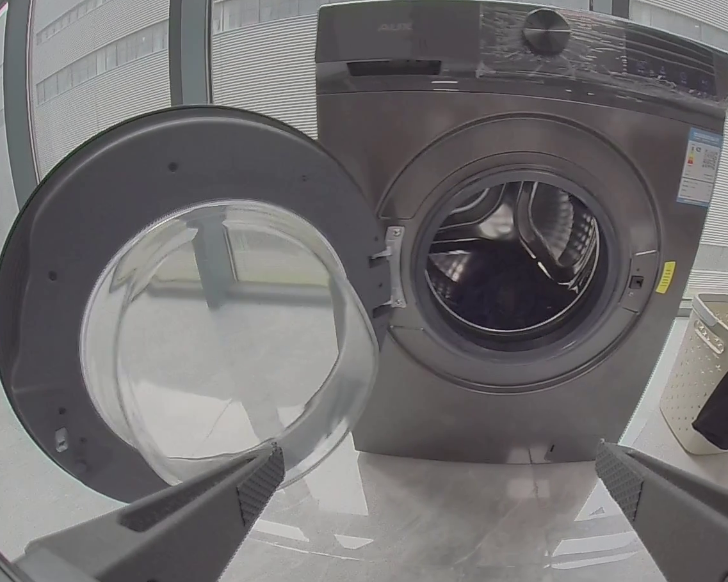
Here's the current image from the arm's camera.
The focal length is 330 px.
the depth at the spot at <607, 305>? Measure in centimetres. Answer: ~43.4 centimetres.
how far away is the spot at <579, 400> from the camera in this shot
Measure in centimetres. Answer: ~51.9 centimetres.
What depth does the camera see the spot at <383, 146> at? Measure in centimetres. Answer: ~42.1 centimetres.
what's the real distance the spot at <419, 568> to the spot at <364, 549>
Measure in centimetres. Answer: ~10.7 centimetres.
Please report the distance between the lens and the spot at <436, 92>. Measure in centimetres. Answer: ~36.9 centimetres.
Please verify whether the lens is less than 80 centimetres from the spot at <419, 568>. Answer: Yes.
